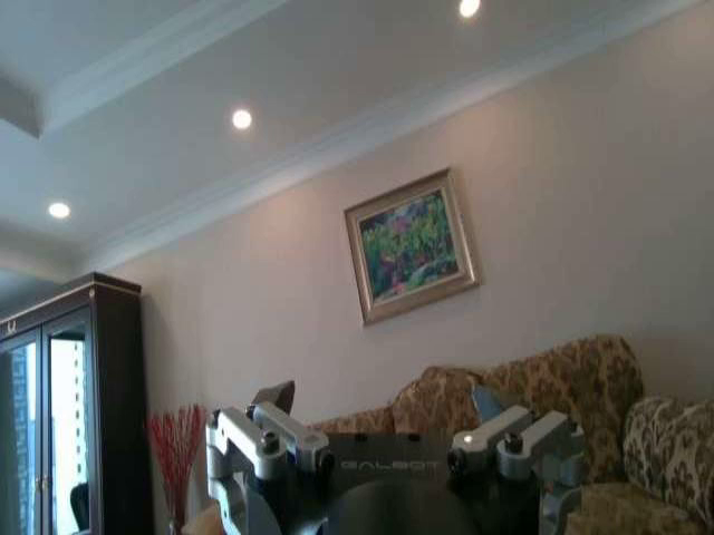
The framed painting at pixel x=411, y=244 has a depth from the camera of 8.3 feet.
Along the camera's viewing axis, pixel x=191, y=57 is 6.5 feet out.
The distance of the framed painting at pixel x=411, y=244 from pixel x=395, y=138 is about 2.1 feet.
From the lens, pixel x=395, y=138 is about 8.8 feet away.
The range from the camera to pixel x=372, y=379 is 8.1 feet.
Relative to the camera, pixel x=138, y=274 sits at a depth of 10.1 feet.
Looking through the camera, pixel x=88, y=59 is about 6.6 feet away.
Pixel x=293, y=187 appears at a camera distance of 9.3 feet.
